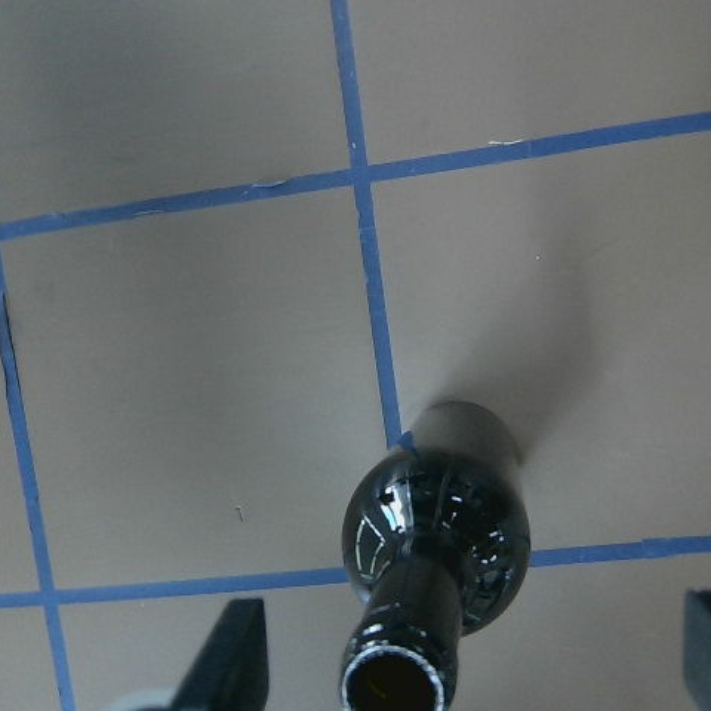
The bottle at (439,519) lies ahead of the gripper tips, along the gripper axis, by 75 mm.
